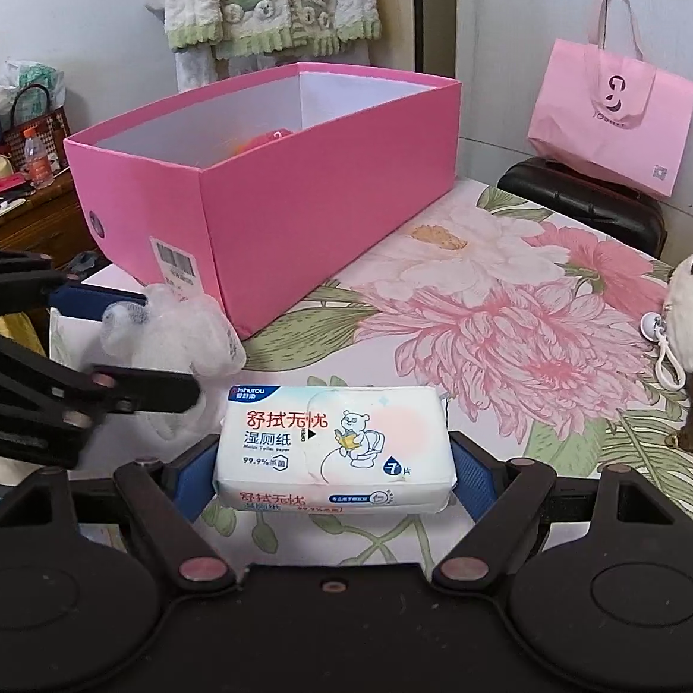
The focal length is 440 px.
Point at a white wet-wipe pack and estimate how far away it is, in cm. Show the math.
Location: (314, 450)
Edges: (219, 448), (451, 450)
Span in pixels = sqrt((451 - 219)**2 + (450 - 448)**2) = 232 px
Actual span ~ 7.0 cm
Depth = focal length * actual span / span in pixels = 440 * 7.0 / 232 = 13.3 cm
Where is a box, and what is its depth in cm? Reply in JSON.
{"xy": [254, 227], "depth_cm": 22.6}
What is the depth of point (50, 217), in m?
0.971
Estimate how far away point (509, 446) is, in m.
0.201
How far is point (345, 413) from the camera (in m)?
0.138
